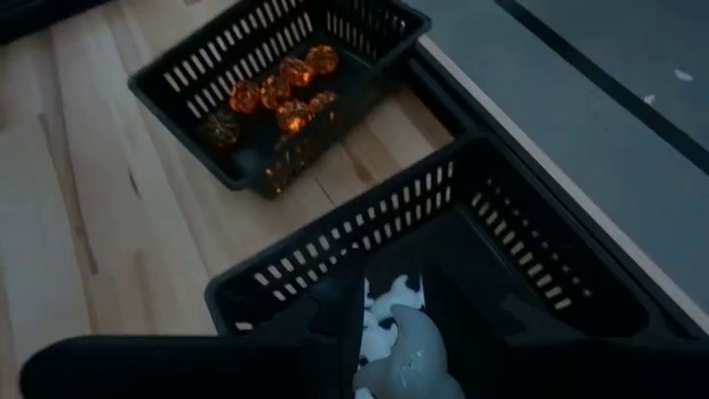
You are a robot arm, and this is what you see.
How far is pixel <289, 284> located from pixel <330, 321> (meters)? Format: JSON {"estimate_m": 0.130}
Please tell me the depth of pixel <456, 221> as seen from the camera. Use meters. Format: JSON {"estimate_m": 0.214}
Which sits in front relative to the camera, pixel <606, 74> or pixel <289, 284>? Format: JSON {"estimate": "pixel <289, 284>"}
depth from camera for pixel <516, 233>
Use meters. Format: JSON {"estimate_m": 0.190}
Looking at this photo, would you say pixel <132, 237> is nearer to the camera than pixel <297, 311>? Format: JSON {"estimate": false}
please estimate depth for pixel <330, 321>
Use meters. Format: JSON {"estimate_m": 0.063}
Tell me the distance between pixel <132, 237> and pixel <456, 221>. Use meters. Format: JSON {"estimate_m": 0.206}
